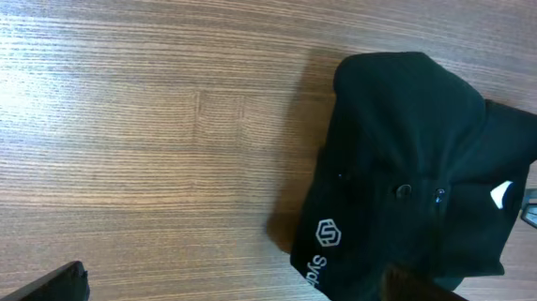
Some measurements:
Q: Ignoring left-right and up-down, how far ahead of the fingers along the gripper's pointing direction is the black fabric at column 427, row 144 (centimetres)? Answer in a sentence.
A: Moving straight along its axis, the tool tip reaches the level of the black fabric at column 427, row 144 after 15.3 cm.
Q: Is the black fabric at column 427, row 144 left or right of the robot hand? Answer in a sentence.
A: To line up with the black fabric at column 427, row 144, the gripper must shift right.
Q: does the white logo at column 327, row 233 fall within 10 cm of gripper tips
True or false?
A: false
